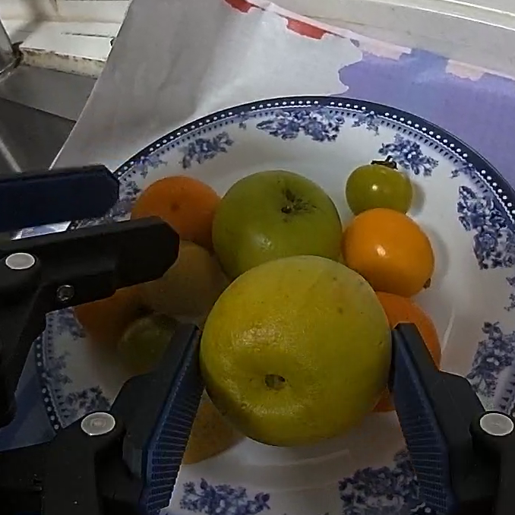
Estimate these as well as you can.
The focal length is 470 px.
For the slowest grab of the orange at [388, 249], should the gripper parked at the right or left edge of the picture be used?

left

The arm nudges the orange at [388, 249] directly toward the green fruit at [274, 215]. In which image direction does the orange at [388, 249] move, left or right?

left

